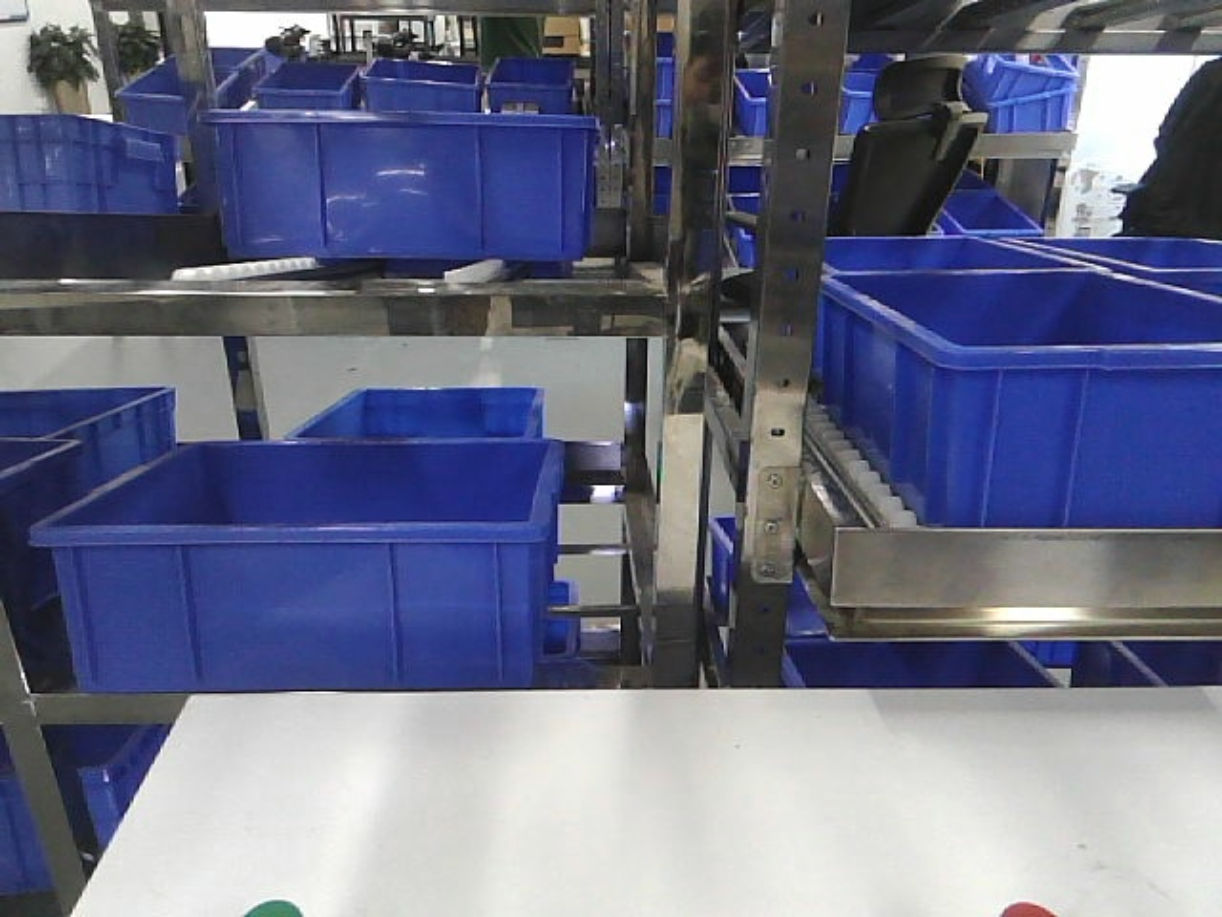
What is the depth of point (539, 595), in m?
0.918
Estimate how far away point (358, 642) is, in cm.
90.9
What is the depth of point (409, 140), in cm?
113.6
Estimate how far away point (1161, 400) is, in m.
0.743
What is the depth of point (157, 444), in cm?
151.4
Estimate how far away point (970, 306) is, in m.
1.164
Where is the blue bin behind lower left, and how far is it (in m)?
(415, 411), 1.612 m
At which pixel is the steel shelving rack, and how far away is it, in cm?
(858, 579), 77.0 cm
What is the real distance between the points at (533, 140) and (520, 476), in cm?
41.4
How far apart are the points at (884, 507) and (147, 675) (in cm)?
73.3
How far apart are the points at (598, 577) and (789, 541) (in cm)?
142.4
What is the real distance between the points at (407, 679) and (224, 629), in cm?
18.4
